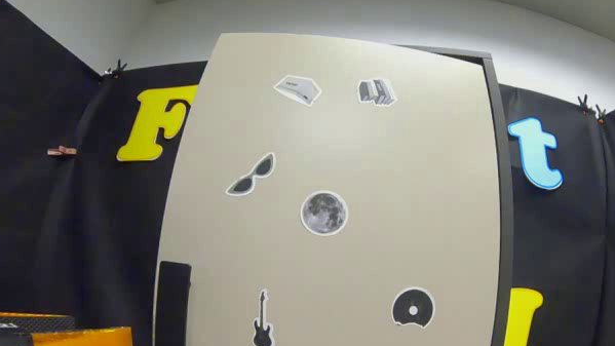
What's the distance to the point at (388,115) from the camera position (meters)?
0.353

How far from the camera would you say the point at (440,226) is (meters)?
0.295

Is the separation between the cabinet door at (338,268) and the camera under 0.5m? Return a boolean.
True

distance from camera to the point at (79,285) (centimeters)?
79.9

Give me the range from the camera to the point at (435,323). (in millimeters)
256

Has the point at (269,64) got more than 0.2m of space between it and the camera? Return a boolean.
True

